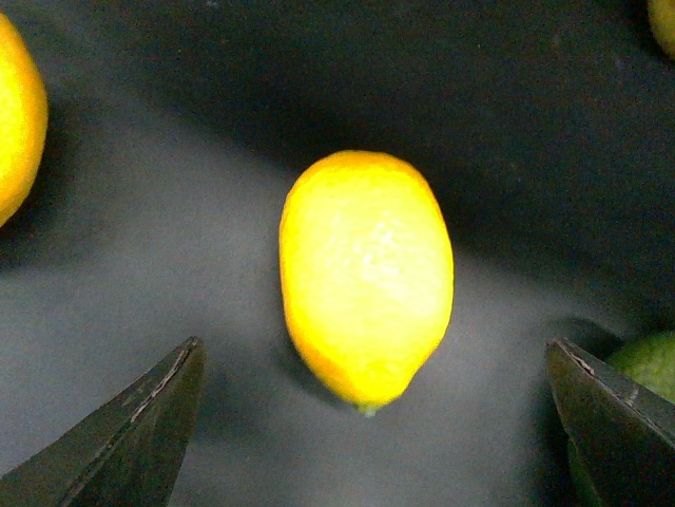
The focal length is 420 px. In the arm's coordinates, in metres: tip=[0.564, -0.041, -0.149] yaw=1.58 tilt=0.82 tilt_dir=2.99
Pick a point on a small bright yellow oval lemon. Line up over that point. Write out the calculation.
Small bright yellow oval lemon: pixel (366, 279)
Spot straight below the gripper: (350, 357)
Gap right in the image: about 0.003 m
Gap up in the image: about 0.022 m
Image right, in the arm's axes = (cos(yaw), sin(yaw)) = (cos(1.58), sin(1.58)) = (-0.009, 1.000)
Image up, in the arm's axes = (-sin(yaw), cos(yaw)) = (-1.000, -0.009)
Move = gap right * image right + gap up * image up = 0.003 * (-0.009, 1.000) + 0.022 * (-1.000, -0.009) = (-0.022, 0.003) m
Target = tip + move = (0.564, -0.041) + (-0.022, 0.003) = (0.542, -0.038) m
Distance to move = sqrt((-0.022)^2 + 0.003^2) = 0.022 m
Lined up before the move (within 0.02 m)? 0.022 >= 0.02, so no
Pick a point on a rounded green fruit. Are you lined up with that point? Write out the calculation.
Rounded green fruit: pixel (638, 360)
Spot straight below the gripper: (350, 357)
Gap right in the image: about 0.113 m
Gap up in the image: about 0.002 m
Image right, in the arm's axes = (cos(yaw), sin(yaw)) = (cos(1.58), sin(1.58)) = (-0.009, 1.000)
Image up, in the arm's axes = (-sin(yaw), cos(yaw)) = (-1.000, -0.009)
Move = gap right * image right + gap up * image up = 0.113 * (-0.009, 1.000) + 0.002 * (-1.000, -0.009) = (-0.003, 0.113) m
Target = tip + move = (0.564, -0.041) + (-0.003, 0.113) = (0.561, 0.072) m
Distance to move = sqrt((-0.003)^2 + 0.113^2) = 0.113 m
Lined up (within 0.02 m)? 0.113 >= 0.02, so no
